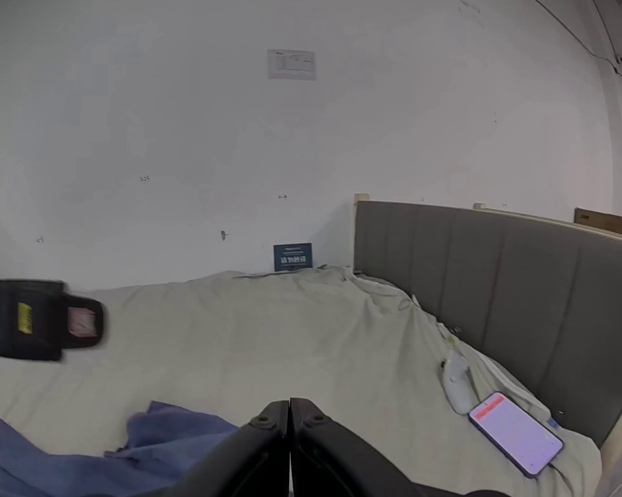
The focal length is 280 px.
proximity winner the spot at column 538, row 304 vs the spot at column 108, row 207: The spot at column 538, row 304
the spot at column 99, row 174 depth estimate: 98.4 cm
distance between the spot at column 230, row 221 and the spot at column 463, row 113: 144.5 cm
